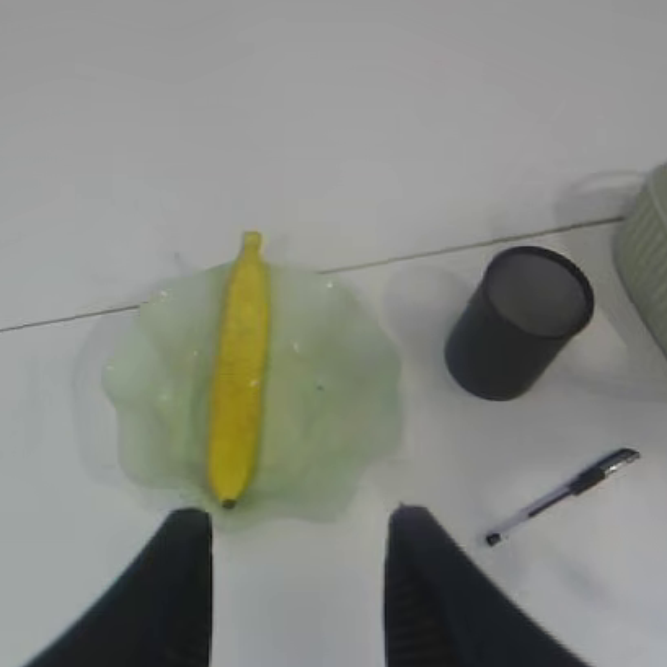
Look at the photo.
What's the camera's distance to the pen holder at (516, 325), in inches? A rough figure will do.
Maybe 22 in.
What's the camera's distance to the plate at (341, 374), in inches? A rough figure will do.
Maybe 25 in.
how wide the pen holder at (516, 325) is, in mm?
I'd put it at 76 mm.
